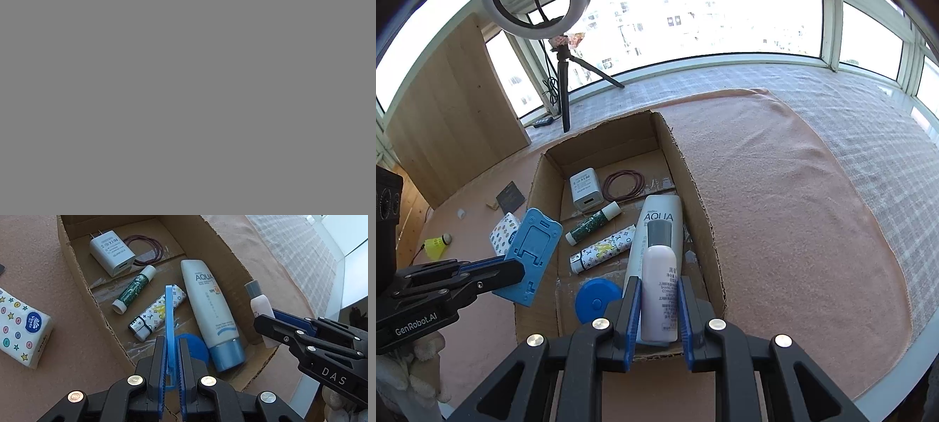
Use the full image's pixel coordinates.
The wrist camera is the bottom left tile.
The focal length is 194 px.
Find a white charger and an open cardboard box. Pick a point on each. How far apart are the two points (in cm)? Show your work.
White charger: pixel (112, 256), depth ≈ 20.5 cm
Open cardboard box: pixel (70, 253), depth ≈ 15.4 cm
Offset in the image plane ≈ 2.6 cm
Depth offset = 20.5 - 15.4 = 5.1 cm
Total distance = √(offset in the image plane² + depth offset²) = √(2.6² + 5.1²) = 5.7 cm
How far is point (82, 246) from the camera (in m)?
0.224
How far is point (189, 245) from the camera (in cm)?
27.7
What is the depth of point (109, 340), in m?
0.173
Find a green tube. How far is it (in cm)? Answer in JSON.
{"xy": [133, 291], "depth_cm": 20.8}
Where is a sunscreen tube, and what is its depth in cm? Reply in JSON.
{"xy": [208, 309], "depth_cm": 21.5}
